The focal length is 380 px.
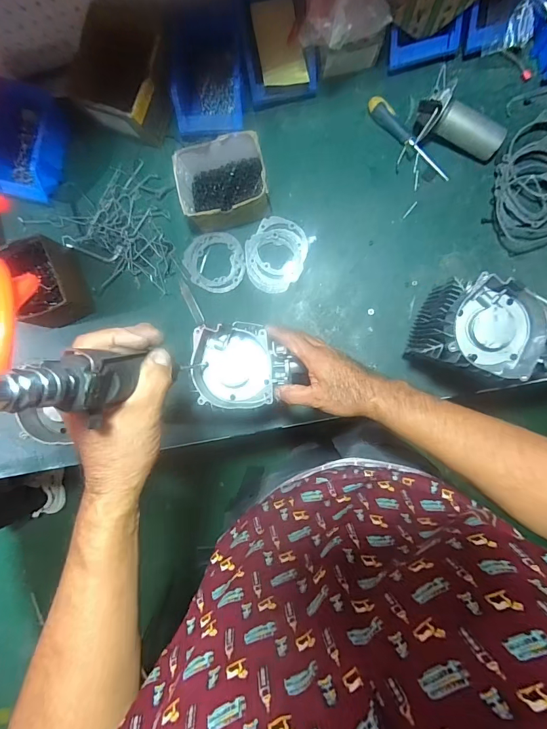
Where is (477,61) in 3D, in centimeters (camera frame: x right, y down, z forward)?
(34.7, -51.6, 64.7)

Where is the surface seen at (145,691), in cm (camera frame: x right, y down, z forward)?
(-8.8, 22.5, 26.1)

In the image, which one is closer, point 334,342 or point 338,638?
point 338,638

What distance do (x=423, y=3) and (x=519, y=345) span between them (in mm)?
515

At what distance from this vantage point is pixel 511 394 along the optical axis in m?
1.547

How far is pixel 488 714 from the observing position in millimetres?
144

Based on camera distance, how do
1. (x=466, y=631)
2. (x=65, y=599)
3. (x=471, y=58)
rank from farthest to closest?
1. (x=471, y=58)
2. (x=65, y=599)
3. (x=466, y=631)

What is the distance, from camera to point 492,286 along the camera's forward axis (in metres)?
0.486

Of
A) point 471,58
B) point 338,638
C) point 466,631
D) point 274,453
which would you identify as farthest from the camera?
point 274,453

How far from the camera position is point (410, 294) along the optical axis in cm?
67.6

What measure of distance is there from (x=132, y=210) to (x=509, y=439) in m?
0.706

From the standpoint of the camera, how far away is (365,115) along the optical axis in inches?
26.63

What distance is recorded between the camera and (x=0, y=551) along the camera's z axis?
1.502 metres

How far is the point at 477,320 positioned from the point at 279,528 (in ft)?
1.205

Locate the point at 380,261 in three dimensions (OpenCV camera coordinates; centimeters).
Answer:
(19.2, -18.5, 67.9)

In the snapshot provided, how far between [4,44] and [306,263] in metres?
0.637

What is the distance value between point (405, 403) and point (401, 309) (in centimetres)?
30.7

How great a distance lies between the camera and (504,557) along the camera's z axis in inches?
8.61

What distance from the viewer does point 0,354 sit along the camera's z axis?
0.721ft

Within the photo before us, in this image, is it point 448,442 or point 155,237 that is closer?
point 448,442

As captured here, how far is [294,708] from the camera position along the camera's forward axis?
0.597ft

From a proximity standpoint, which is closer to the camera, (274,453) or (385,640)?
(385,640)

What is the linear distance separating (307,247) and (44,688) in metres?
0.652
